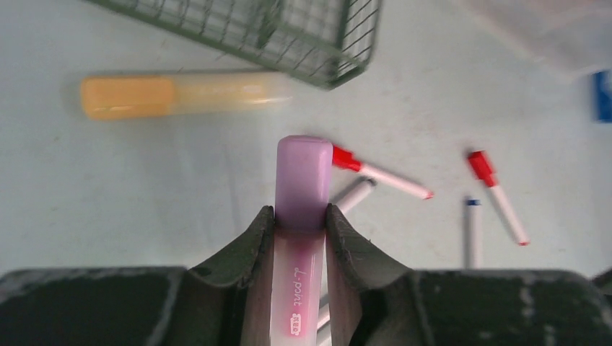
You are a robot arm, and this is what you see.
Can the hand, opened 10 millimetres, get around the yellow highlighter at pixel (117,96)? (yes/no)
no
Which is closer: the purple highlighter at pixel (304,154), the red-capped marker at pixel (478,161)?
the purple highlighter
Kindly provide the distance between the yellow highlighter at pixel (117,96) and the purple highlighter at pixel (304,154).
about 109 millimetres
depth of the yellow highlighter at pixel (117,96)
about 162 millimetres
